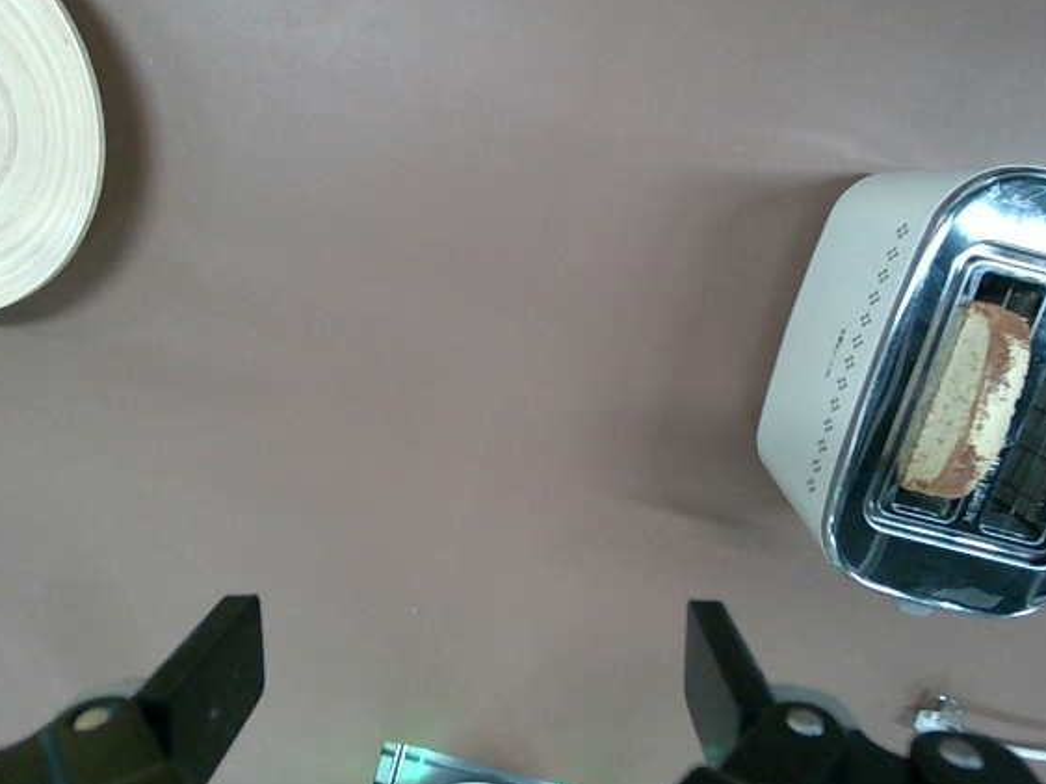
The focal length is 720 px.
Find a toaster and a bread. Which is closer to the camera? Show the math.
Toaster: at (877, 352), depth ≈ 39.0 cm
Bread: at (968, 396), depth ≈ 35.1 cm
Depths: 35.1 < 39.0
Closer to the camera: bread
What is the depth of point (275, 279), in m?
0.574
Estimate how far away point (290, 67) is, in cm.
53.7
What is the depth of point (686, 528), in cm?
60.1
